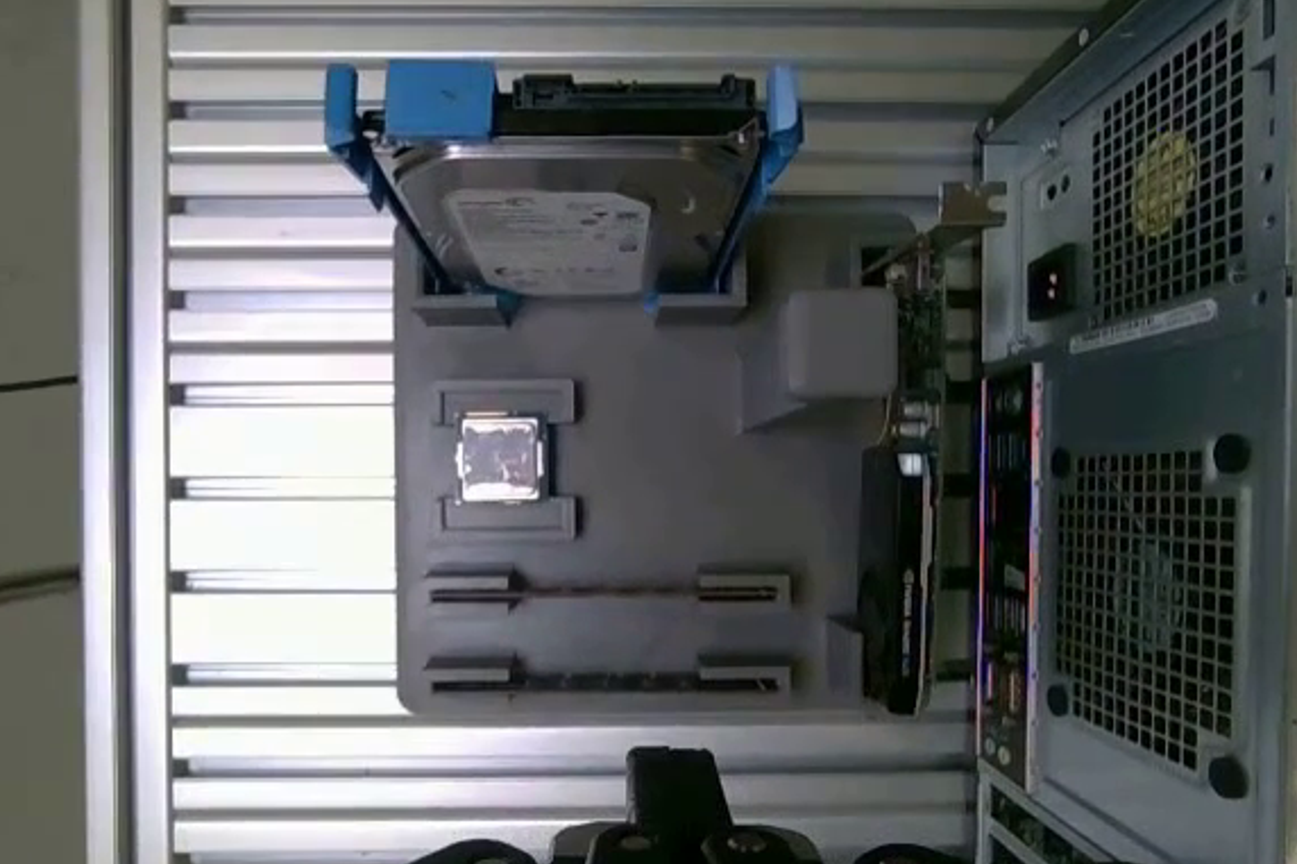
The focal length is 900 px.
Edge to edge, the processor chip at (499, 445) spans 1.3 inches.
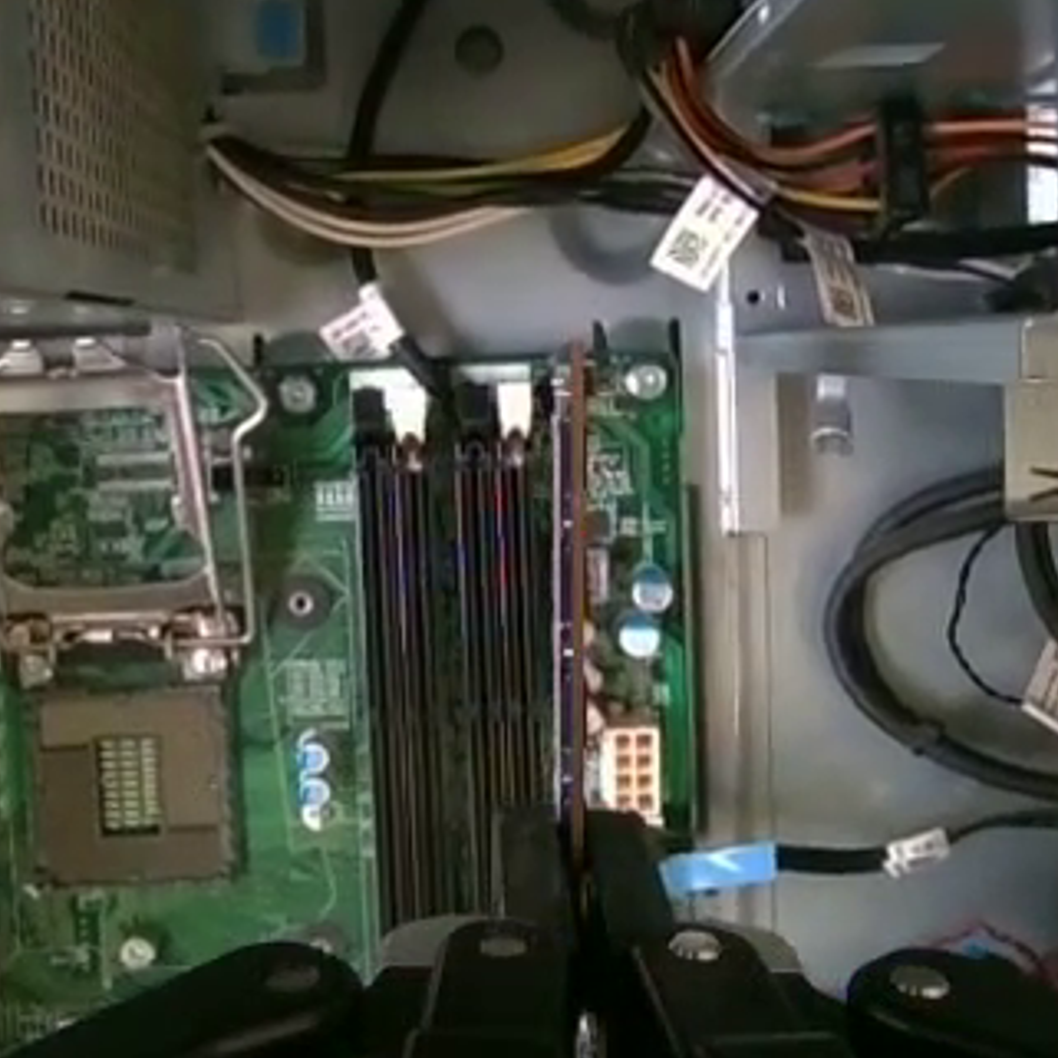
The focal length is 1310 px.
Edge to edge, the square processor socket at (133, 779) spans 1.6 inches.
